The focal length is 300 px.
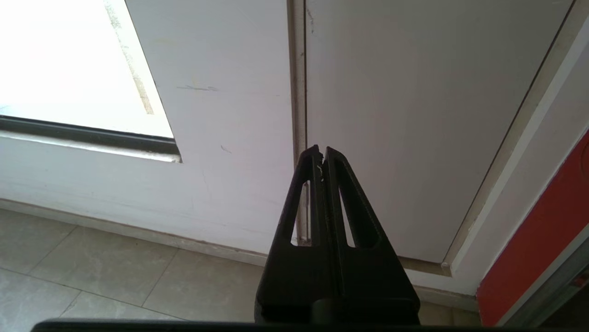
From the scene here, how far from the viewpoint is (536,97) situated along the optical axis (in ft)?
2.127

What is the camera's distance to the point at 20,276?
4.321ft

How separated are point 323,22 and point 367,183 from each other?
0.476 meters

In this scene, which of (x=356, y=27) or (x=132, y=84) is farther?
(x=132, y=84)

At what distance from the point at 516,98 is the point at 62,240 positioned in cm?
189.4

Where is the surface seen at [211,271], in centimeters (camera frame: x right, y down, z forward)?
(-37.0, 45.3, 130.0)

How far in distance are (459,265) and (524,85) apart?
63.2cm

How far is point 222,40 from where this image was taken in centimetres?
71.6

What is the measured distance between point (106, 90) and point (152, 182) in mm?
359

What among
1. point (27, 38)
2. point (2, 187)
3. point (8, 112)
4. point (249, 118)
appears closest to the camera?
point (249, 118)

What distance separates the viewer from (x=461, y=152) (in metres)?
0.776

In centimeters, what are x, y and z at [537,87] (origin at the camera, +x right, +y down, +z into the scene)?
(51.9, -17.0, 63.9)

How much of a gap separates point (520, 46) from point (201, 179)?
959mm

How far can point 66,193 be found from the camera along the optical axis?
4.516ft

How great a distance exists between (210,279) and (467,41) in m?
1.219

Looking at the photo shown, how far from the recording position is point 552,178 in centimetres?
71.5

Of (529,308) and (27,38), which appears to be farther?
(27,38)

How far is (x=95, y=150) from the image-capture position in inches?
44.09

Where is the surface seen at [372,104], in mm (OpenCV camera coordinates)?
(194, -158, 755)

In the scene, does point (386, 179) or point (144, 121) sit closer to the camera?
point (386, 179)

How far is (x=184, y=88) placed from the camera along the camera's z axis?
83.2 cm

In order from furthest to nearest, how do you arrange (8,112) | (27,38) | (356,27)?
(8,112) > (27,38) > (356,27)

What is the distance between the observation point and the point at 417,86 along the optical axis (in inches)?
27.51
